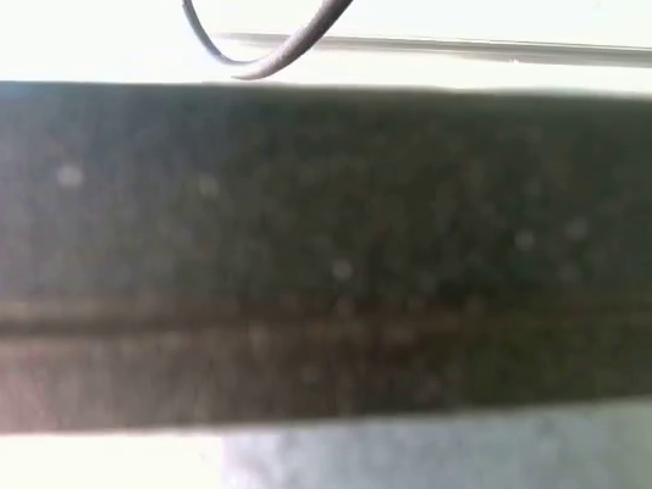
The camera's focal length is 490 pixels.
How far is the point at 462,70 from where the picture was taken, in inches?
About 8.5 in
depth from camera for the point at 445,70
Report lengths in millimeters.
About 216 mm
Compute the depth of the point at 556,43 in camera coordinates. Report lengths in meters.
About 0.222 m
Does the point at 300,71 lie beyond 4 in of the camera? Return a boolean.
True
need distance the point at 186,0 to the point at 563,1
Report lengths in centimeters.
About 17.0 cm
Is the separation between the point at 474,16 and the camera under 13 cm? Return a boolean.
False
